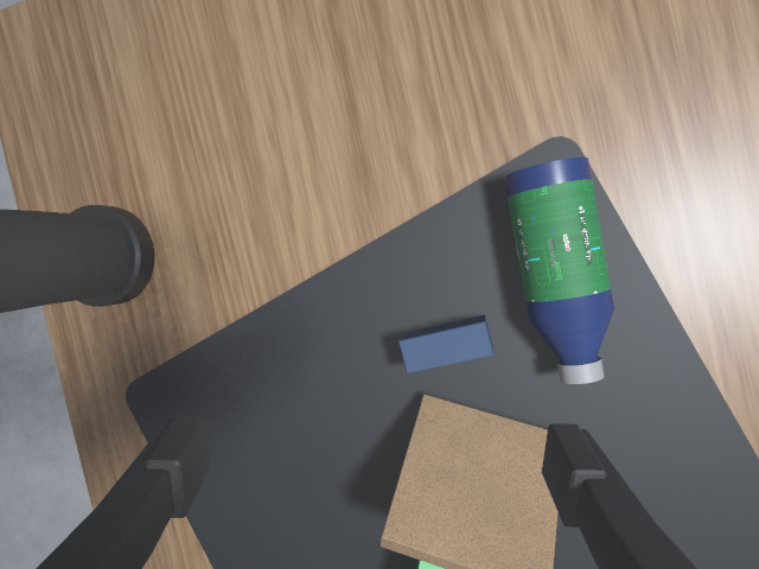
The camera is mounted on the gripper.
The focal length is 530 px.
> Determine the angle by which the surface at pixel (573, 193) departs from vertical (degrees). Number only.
66
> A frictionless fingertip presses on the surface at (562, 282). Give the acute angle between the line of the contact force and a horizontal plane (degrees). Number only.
80
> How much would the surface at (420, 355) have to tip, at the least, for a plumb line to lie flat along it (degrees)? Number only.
90
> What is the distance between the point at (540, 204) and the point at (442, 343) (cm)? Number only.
11.8
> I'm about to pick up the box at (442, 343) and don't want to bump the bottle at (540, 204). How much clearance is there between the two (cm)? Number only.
3.0
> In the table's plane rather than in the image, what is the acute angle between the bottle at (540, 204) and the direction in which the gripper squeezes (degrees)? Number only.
78
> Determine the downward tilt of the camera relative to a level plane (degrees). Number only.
78
